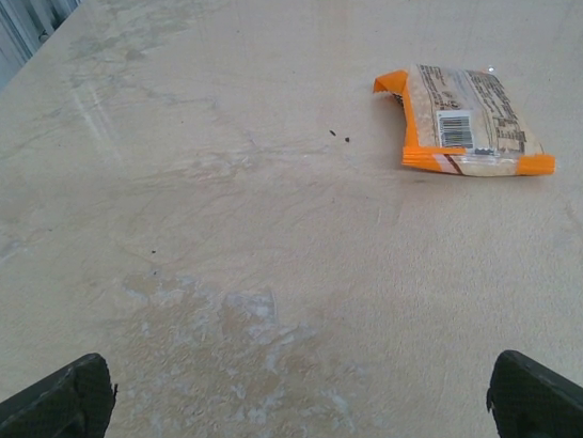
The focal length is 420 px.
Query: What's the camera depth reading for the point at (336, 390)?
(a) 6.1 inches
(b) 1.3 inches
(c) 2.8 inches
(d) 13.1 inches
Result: (a)
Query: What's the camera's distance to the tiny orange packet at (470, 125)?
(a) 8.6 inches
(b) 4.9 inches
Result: (a)
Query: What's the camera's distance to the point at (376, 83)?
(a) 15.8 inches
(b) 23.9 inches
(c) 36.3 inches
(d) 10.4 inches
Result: (d)
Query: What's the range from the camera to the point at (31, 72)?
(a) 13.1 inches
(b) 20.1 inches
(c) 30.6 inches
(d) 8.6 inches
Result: (a)
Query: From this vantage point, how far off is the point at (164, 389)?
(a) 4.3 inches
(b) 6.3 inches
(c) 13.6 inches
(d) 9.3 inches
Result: (b)
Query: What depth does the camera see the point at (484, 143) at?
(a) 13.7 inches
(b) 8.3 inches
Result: (b)
